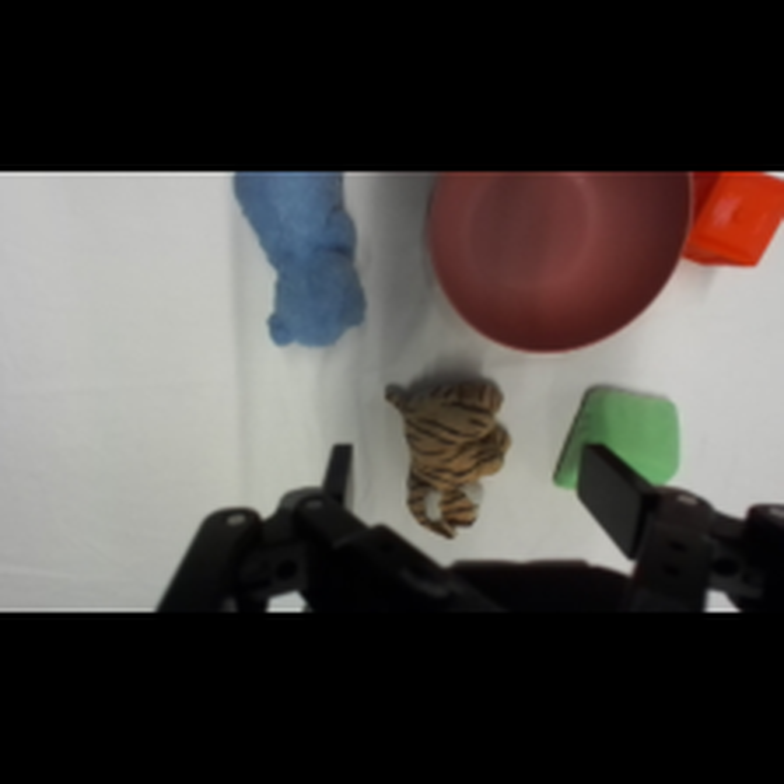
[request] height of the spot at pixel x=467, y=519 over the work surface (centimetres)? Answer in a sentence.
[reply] Relative to the work surface, the height of the spot at pixel x=467, y=519 is 4.4 cm.
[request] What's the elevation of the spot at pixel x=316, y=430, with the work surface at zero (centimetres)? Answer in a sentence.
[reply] Measured up from the work surface, the spot at pixel x=316, y=430 is at 0.0 cm.
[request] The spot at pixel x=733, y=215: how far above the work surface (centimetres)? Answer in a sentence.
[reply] Measured up from the work surface, the spot at pixel x=733, y=215 is at 5.2 cm.
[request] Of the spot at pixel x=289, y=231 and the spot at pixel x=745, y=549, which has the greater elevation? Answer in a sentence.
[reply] Of the spot at pixel x=289, y=231 and the spot at pixel x=745, y=549, the spot at pixel x=745, y=549 is higher.
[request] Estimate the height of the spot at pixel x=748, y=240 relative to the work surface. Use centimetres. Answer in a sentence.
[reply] Measured up from the work surface, the spot at pixel x=748, y=240 is at 5.2 cm.
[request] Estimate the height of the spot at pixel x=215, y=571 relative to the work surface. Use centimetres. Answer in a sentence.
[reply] The spot at pixel x=215, y=571 is 30.0 cm above the work surface.
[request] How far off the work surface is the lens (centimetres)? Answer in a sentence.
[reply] The camera is 37.0 cm above the work surface.
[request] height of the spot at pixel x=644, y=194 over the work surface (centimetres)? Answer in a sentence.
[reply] The spot at pixel x=644, y=194 is 3.3 cm above the work surface.
